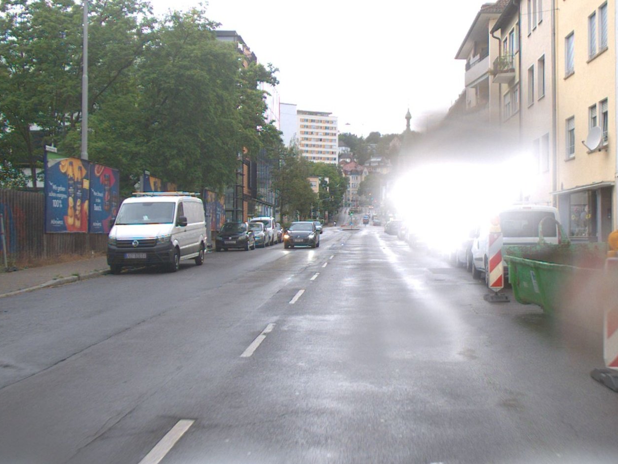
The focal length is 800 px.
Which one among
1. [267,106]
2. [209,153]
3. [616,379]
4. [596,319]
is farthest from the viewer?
[267,106]

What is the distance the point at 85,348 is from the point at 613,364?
5.93 metres

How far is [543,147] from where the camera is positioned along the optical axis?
33794mm

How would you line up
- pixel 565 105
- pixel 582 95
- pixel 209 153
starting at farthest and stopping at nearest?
pixel 209 153 → pixel 565 105 → pixel 582 95

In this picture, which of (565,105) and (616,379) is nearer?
(616,379)

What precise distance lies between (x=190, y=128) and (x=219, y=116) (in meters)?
2.05

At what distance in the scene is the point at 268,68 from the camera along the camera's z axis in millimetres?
56687

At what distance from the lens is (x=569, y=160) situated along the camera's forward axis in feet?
98.8

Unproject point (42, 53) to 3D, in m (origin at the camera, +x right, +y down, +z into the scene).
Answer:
(-13.73, -8.81, 42.76)

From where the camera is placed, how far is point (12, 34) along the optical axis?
48.0m

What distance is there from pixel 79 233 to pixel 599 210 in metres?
18.6

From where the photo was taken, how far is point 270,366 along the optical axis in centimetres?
803

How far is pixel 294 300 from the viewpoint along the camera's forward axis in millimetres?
14787

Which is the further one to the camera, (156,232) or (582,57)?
(582,57)

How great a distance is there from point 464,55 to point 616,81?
116 feet

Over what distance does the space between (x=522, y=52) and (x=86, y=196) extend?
834 inches

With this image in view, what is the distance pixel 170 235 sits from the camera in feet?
81.1

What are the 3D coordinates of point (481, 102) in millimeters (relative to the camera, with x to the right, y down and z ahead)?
(11972, -8591, 54663)

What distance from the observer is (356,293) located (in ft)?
54.9

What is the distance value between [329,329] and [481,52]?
155ft

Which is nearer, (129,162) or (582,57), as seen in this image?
(582,57)

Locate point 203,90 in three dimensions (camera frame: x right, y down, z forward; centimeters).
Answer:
(-537, -688, 4136)

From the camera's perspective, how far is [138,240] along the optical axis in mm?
24386
